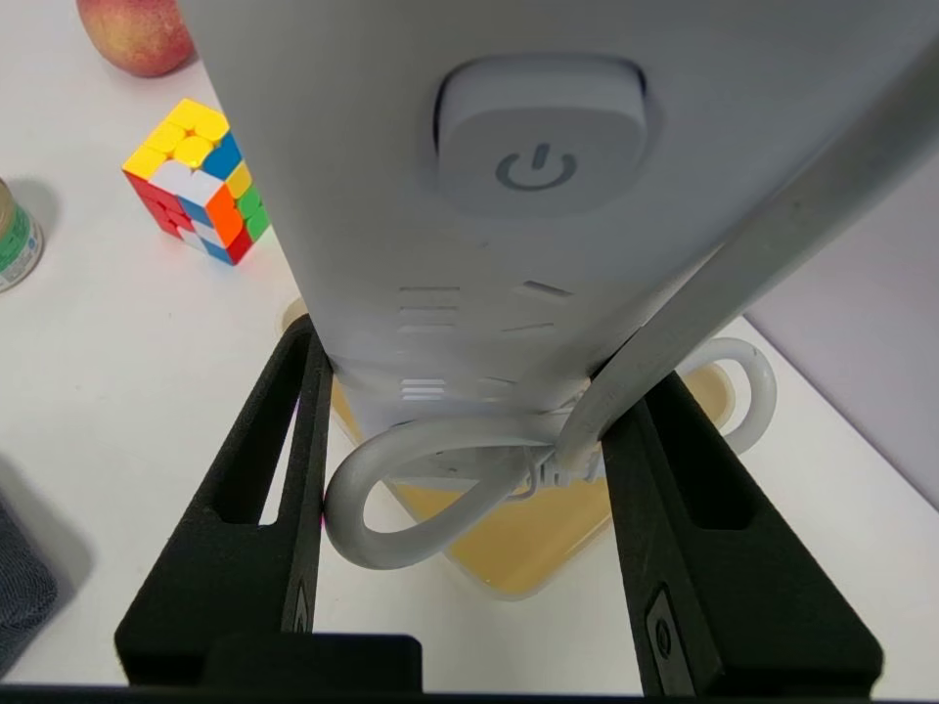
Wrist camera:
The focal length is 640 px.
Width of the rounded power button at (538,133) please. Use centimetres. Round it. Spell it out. Two centimetres.
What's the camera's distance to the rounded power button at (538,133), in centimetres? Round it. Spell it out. Six centimetres.
